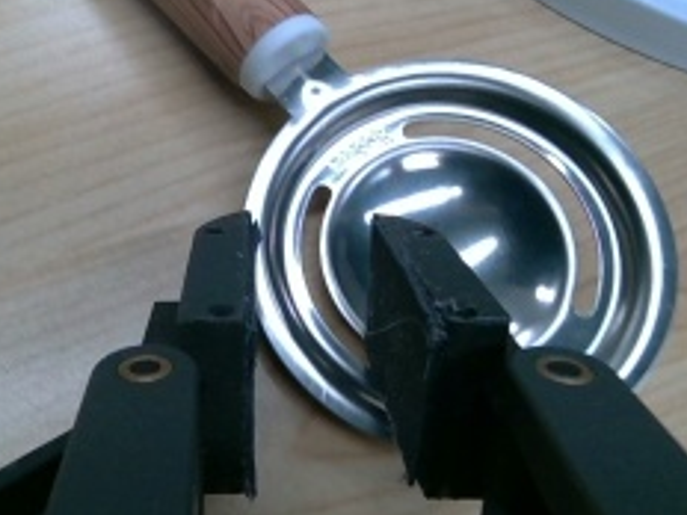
the point at [28, 427] distance from viewpoint - 91 mm
farther of the point at [270, 282] and the point at [593, 359] - The point at [270, 282]
d(the point at [324, 149], the point at [105, 102]) - 47 mm
d(the point at [270, 282], the point at [593, 359]) - 45 mm
